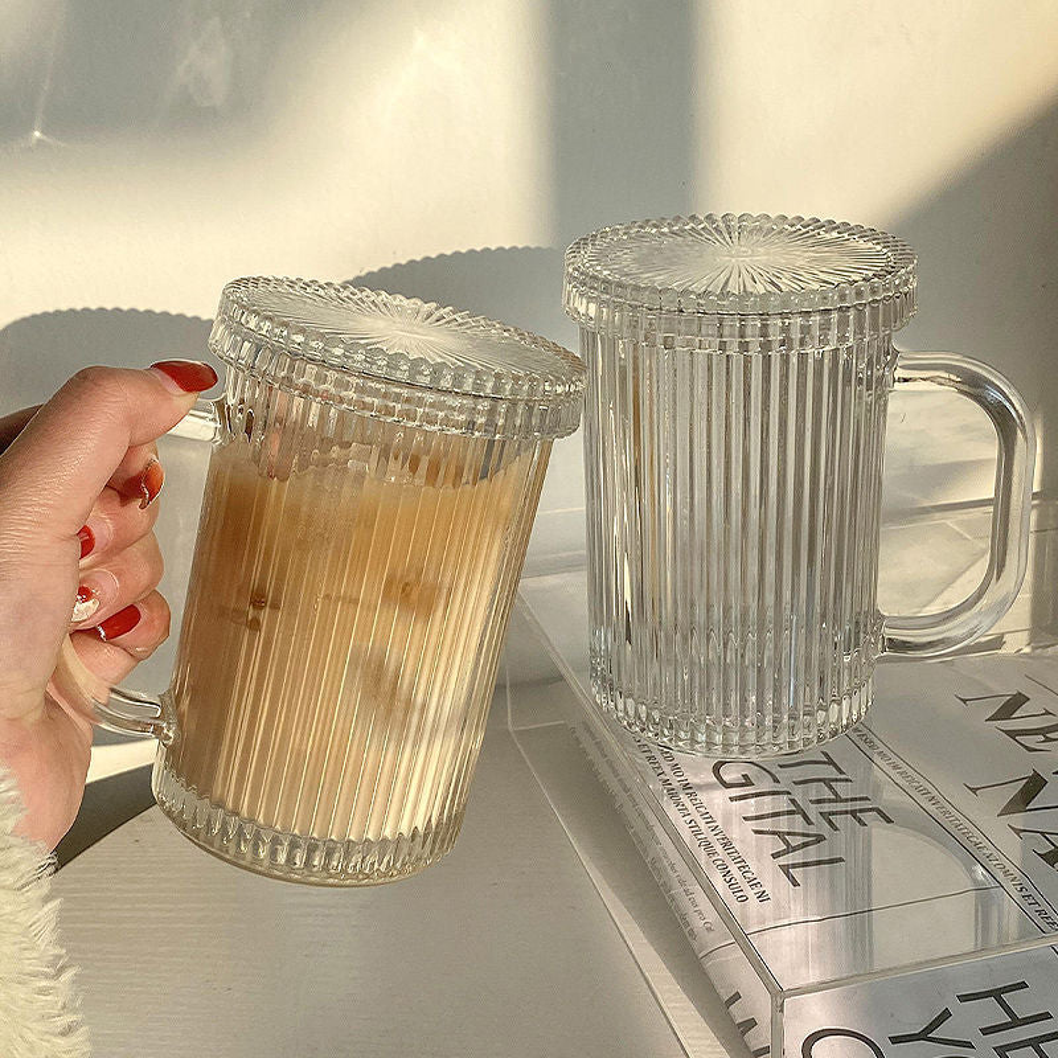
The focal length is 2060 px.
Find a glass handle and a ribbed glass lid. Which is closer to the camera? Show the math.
Glass handle: at (117, 697), depth: about 52.4 cm
Ribbed glass lid: at (398, 356), depth: about 47.0 cm
Comparison: 47.0 < 52.4
Closer: ribbed glass lid
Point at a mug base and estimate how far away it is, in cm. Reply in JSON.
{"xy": [298, 847], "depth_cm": 50.0}
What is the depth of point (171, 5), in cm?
56.7
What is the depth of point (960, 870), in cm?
51.7
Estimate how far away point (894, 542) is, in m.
0.674
